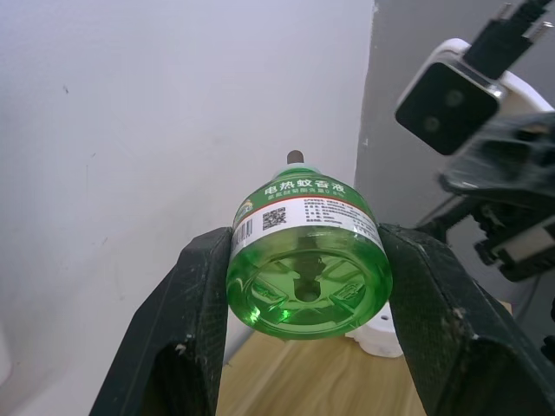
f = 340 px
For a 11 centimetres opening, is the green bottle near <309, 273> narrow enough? Yes
